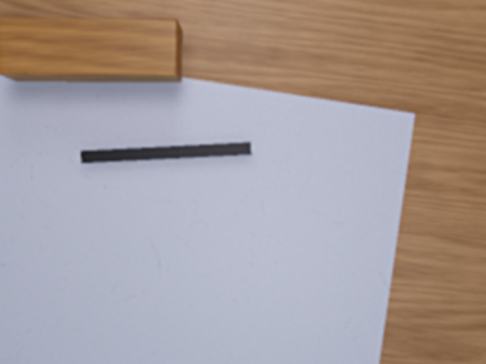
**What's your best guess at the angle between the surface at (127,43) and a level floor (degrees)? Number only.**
0

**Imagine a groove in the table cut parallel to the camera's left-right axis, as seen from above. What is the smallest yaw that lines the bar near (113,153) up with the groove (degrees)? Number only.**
3

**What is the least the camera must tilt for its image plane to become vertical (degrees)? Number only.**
89

